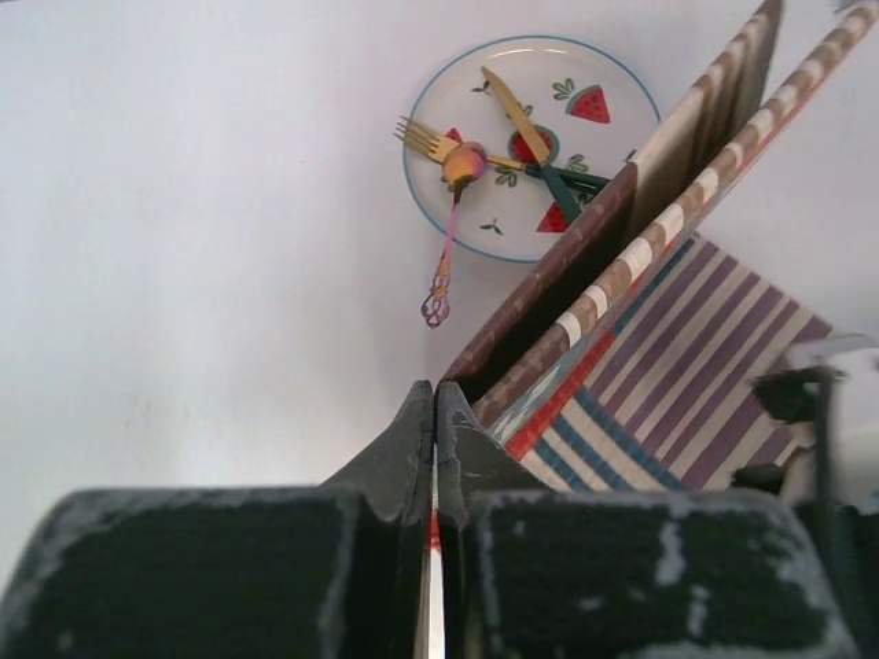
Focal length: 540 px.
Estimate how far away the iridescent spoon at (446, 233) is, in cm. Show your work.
Physical size: about 15.2 cm
Edges: (425, 318), (470, 141)
Size in the image = sqrt((470 - 425)^2 + (318 - 141)^2) = 183 px
Distance = focal length * physical size / size in the image = 540 * 15.2 / 183 = 44.9 cm
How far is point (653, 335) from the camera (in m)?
0.398
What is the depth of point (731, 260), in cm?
40.7
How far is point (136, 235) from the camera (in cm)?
45.9
